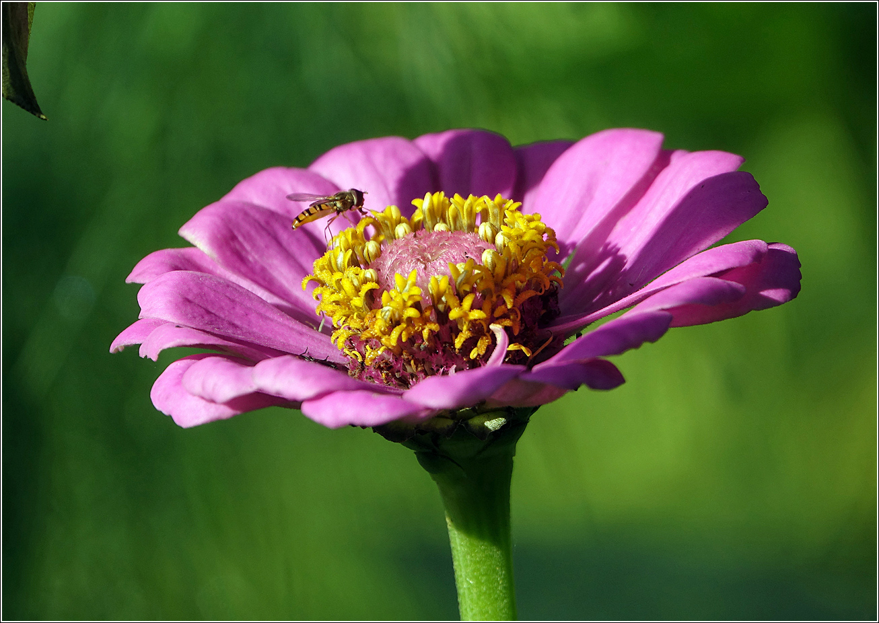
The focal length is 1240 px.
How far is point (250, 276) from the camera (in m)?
0.15
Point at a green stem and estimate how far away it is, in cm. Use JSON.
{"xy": [474, 500], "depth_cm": 13.0}
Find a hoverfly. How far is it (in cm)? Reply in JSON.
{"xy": [327, 204], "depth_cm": 15.2}
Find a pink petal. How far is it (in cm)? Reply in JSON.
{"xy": [665, 280], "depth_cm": 12.4}
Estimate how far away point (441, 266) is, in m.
0.14
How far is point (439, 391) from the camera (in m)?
0.11
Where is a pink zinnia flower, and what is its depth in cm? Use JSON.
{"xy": [474, 277], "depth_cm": 13.3}
